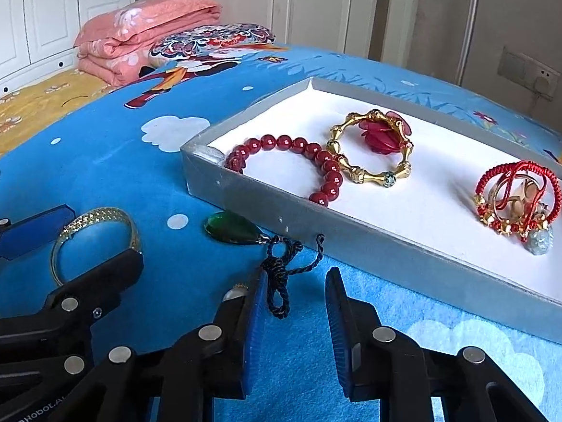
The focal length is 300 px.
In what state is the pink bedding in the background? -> The pink bedding is folded and stacked.
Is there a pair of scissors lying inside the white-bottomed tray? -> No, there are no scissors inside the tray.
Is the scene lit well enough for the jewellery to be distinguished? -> Yes, the scene is lit well enough for the jewellery to be seen clearly.
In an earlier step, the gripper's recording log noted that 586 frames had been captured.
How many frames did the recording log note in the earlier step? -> 586 frames
